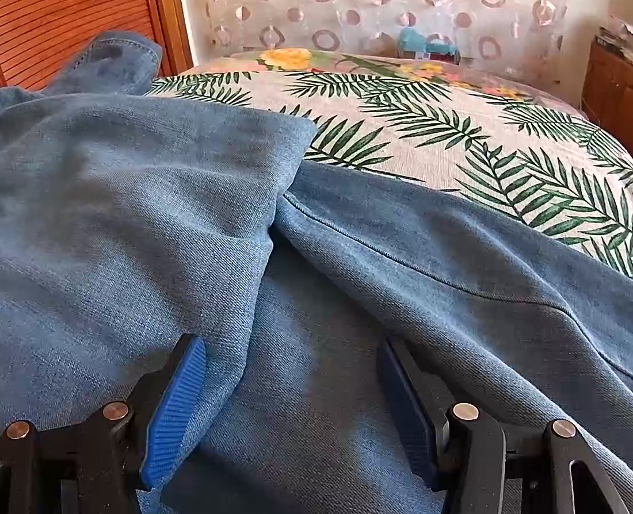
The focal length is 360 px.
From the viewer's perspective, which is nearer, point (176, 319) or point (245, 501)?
point (245, 501)

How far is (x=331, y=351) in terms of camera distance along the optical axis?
0.148 m

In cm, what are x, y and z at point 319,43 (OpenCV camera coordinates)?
(3.5, -113.2, 172.2)

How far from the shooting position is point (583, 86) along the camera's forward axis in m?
1.417

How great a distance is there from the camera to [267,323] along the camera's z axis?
0.155m

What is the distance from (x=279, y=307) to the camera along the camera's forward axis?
163mm

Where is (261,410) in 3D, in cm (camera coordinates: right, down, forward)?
(-1.9, 5.6, 12.6)

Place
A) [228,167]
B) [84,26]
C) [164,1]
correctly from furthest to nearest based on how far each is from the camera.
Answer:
[164,1], [84,26], [228,167]

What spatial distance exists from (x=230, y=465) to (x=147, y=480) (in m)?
0.055

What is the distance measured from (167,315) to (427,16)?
1.932 metres

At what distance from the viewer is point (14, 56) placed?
0.538 metres

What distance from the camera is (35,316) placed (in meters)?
0.124

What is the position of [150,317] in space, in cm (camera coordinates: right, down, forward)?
(-6.5, 2.4, 13.4)

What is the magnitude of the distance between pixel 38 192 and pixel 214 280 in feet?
0.485

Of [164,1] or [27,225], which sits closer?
[27,225]

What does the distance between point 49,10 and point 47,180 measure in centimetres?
85.7

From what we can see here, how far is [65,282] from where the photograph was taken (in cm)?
13.7

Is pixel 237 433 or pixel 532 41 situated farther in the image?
pixel 532 41

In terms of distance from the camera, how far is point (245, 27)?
5.676ft

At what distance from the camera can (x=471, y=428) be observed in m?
0.074

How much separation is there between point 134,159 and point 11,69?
77.4cm

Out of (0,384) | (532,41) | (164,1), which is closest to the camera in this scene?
(0,384)

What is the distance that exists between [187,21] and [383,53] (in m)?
1.146
